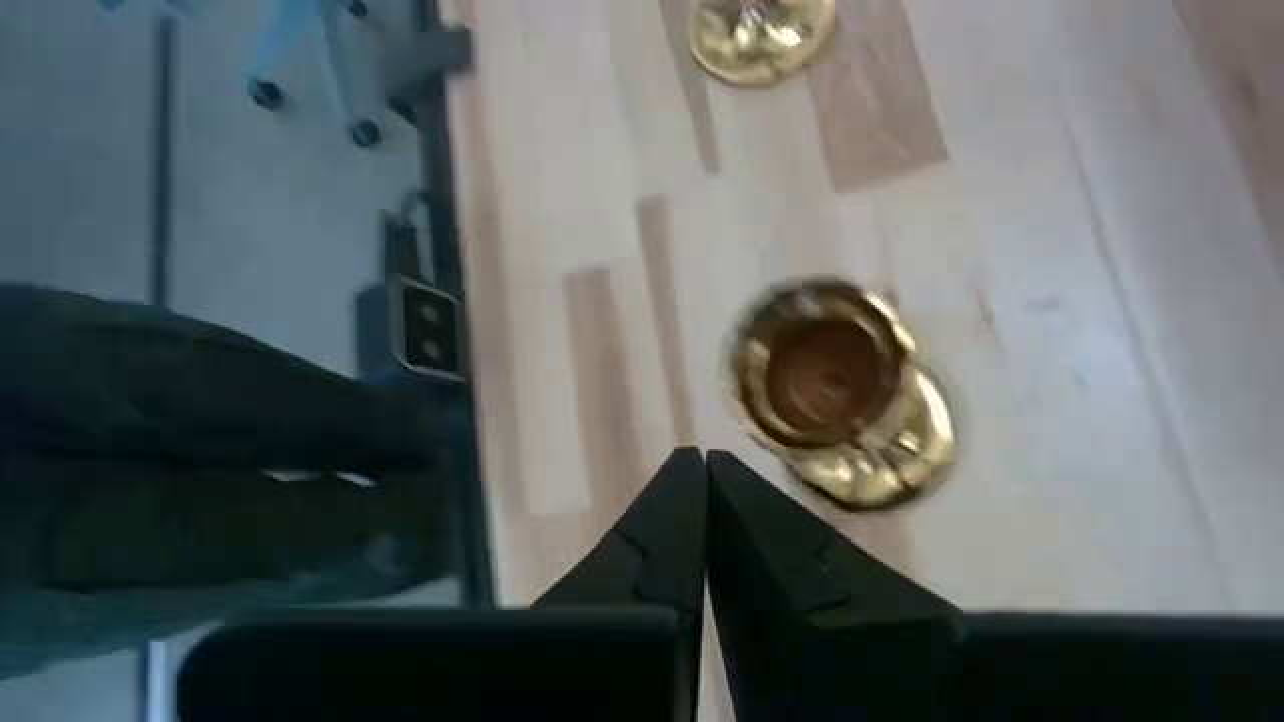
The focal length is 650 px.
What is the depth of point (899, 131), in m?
0.271
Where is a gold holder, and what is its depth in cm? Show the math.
Pixel: (759, 39)
Endpoints: (691, 43), (823, 43)
Size in the image = 823 − 691 = 132 px
True size ≈ 6.1 cm
Distance = focal length × true size / size in the image = 650 × 6.1 / 132 = 30.0 cm
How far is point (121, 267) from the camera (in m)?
1.755
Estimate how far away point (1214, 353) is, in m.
0.220
